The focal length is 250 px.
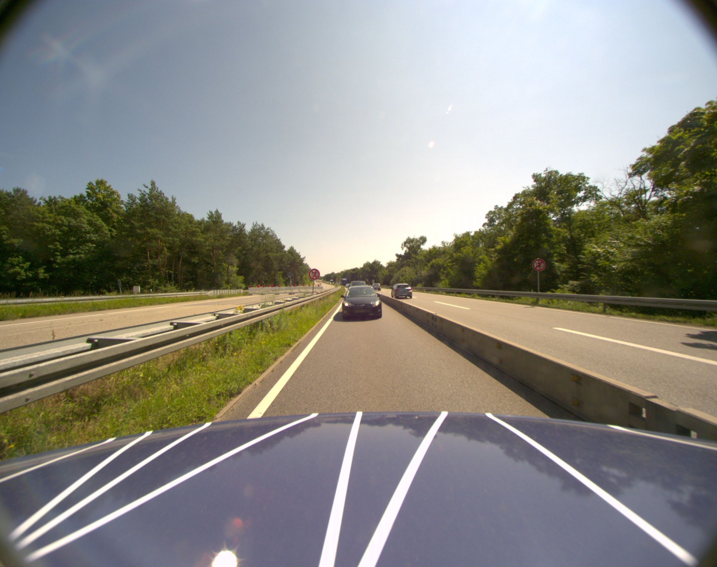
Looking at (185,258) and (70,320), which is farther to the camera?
(185,258)

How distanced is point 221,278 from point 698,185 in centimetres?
5321

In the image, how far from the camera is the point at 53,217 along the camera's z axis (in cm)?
3001

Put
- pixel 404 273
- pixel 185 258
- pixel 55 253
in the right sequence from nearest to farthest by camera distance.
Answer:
pixel 55 253 < pixel 185 258 < pixel 404 273

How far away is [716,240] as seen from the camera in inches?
409

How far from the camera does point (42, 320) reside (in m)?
11.3

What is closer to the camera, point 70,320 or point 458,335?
point 458,335

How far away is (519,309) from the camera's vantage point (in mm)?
13874

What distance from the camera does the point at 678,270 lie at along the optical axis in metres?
10.7

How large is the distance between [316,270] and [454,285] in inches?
1039

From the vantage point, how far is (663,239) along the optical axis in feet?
35.4

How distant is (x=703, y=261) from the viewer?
1032cm

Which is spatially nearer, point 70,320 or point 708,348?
point 708,348

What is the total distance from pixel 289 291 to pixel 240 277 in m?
24.2

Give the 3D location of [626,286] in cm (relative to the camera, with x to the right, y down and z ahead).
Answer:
(1382, 0, 1307)

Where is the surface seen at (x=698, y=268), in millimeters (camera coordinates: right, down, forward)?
(14022, -739, 10430)

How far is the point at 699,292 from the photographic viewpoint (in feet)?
33.6

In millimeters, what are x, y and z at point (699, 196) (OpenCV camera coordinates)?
(13431, -3561, 9965)

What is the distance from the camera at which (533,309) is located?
44.8 ft

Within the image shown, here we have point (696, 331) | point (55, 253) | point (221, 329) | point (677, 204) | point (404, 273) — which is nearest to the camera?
point (221, 329)

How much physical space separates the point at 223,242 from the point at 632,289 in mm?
55834

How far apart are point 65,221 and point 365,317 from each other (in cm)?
4130

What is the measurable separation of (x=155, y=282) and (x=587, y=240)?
5371cm
